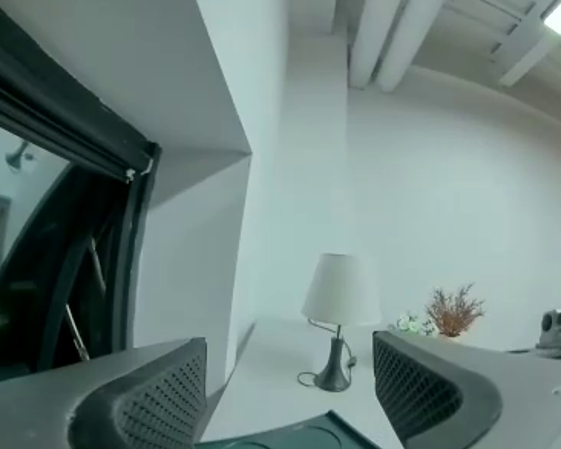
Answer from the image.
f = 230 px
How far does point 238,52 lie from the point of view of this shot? 347 mm
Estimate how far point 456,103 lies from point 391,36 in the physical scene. 722 mm
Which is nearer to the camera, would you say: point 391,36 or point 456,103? Point 391,36
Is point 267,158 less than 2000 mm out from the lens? Yes
